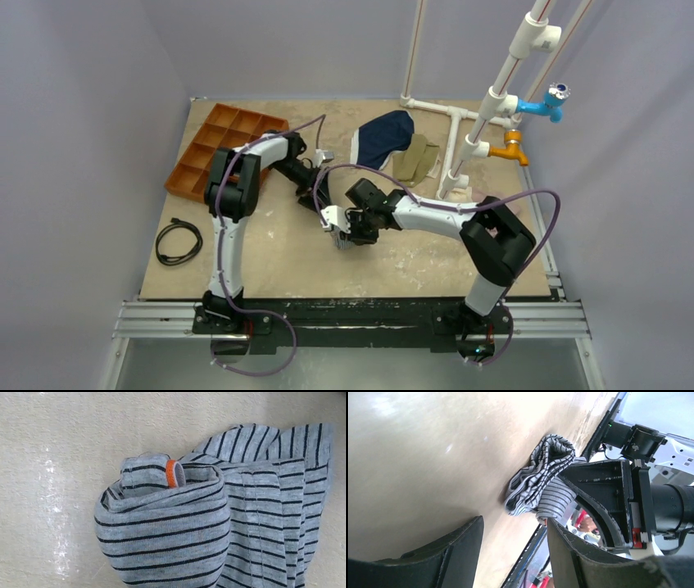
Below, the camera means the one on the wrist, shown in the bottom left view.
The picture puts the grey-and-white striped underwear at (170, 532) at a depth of 10.1 cm.
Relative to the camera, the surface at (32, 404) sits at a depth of 14.4 cm.
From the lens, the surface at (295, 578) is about 14.4 cm away.
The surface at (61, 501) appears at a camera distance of 15.1 cm.
